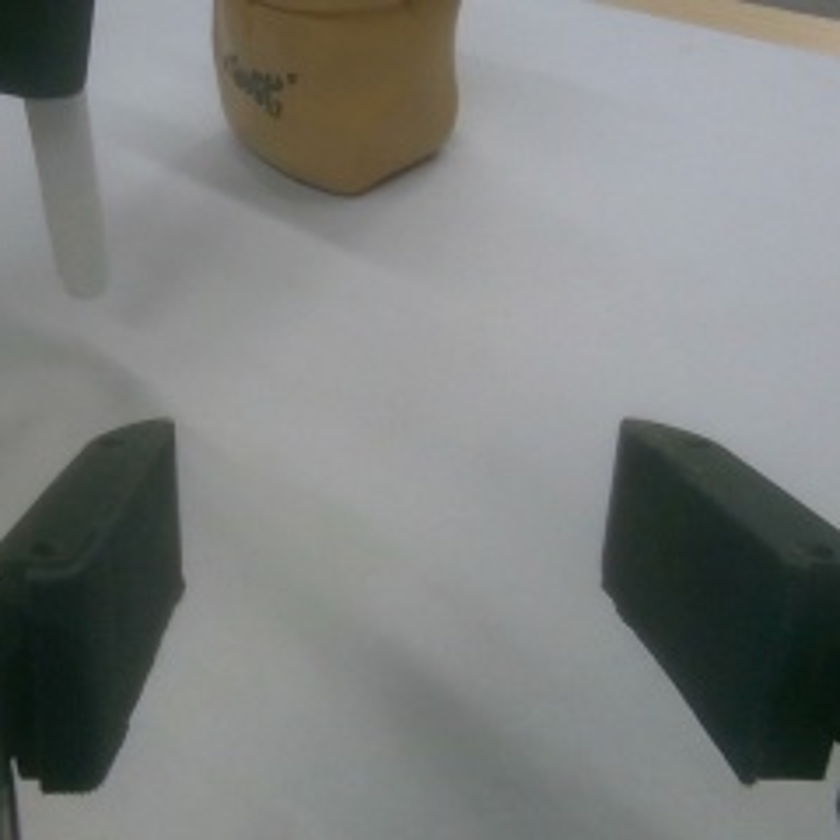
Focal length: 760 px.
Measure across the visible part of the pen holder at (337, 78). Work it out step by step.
True size ≈ 7.8 cm
Opposite edges: (222, 98), (456, 98)
Size in pixels = 456 - 222 = 234 px
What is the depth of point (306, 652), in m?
0.148
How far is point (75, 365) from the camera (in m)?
0.206
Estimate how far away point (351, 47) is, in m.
0.216
